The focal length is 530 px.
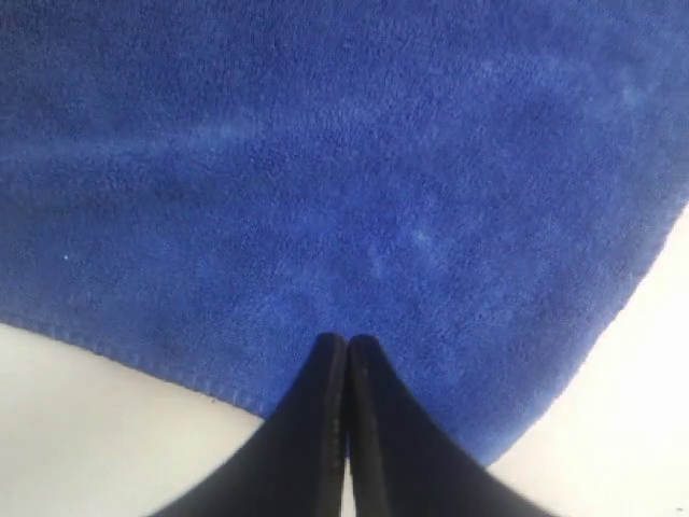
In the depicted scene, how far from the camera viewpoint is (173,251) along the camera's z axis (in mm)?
173

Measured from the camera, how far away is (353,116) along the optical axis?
6.30 inches

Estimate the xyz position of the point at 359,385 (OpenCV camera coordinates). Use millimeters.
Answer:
(3, 26, 93)

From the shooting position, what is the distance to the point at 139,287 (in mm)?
175

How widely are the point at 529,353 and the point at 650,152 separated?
7.5 cm

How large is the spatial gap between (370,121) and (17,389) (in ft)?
0.491

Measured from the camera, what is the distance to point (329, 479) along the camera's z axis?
0.220ft

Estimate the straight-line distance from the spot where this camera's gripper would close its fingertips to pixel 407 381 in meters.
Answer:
0.066

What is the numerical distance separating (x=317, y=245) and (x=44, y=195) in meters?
0.085

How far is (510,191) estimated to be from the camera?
0.169 metres

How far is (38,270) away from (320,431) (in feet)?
0.444

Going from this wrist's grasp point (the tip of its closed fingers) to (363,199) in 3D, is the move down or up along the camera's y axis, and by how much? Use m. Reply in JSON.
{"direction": "up", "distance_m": 0.045}

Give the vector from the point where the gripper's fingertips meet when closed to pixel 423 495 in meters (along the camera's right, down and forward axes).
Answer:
(0.008, -0.003, -0.058)

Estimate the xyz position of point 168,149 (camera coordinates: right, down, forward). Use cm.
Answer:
(-5.3, -2.6, 16.1)

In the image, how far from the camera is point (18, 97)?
157 mm

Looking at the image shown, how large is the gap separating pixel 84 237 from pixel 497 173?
0.435 ft

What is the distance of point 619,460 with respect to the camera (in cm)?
20.2

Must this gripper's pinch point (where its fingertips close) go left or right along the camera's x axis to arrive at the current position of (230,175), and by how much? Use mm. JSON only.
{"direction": "left", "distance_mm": 36}

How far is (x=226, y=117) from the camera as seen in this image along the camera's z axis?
6.30 inches

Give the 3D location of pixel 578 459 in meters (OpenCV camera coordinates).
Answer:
(0.088, 0.084, 0.201)

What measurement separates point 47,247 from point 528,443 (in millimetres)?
180

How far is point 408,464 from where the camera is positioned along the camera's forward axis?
70 millimetres
